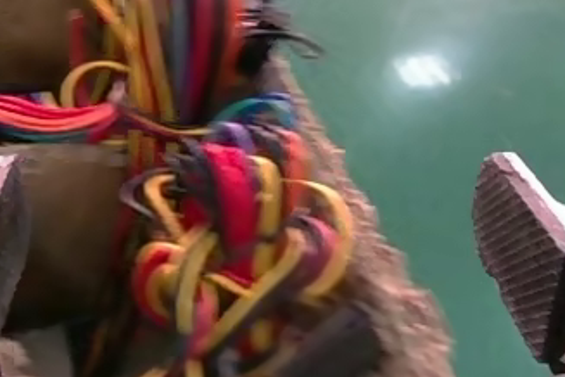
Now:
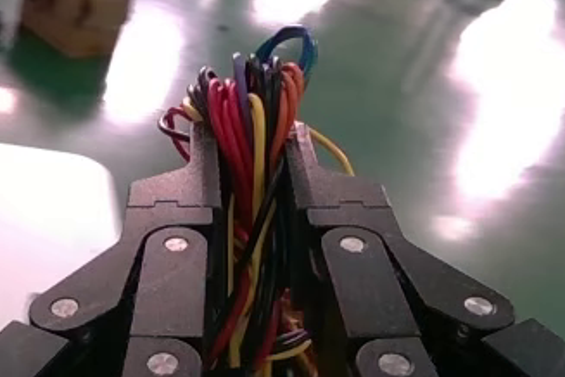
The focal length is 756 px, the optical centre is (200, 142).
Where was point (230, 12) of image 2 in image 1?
out of view
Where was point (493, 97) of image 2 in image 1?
out of view
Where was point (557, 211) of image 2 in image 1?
out of view
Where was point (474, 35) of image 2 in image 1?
out of view
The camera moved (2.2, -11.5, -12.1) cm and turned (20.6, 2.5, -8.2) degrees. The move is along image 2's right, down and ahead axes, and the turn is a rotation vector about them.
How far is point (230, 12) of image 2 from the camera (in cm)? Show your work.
Same point in image 1: out of view, so can't triangulate
Depth by eye ≈ 418.2 cm
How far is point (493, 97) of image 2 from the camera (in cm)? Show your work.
Same point in image 1: out of view, so can't triangulate
Depth by eye ≈ 440.8 cm
